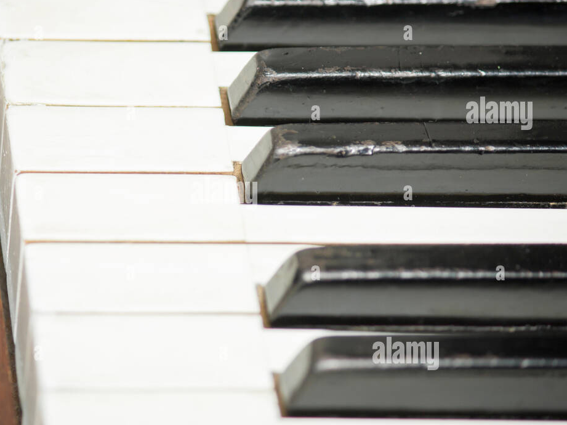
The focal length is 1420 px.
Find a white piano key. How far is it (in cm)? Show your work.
Pixel: (138, 279)
Edges: (23, 279), (253, 281)
Size in pixels = sqrt((253 - 23)^2 + (281 - 279)^2) = 230 px
Real size ≈ 4.9 cm
Depth = focal length * real size / size in pixels = 1420 * 4.9 / 230 = 30.3 cm
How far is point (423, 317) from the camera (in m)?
0.302
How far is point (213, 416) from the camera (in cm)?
28.5
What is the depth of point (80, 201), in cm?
31.1
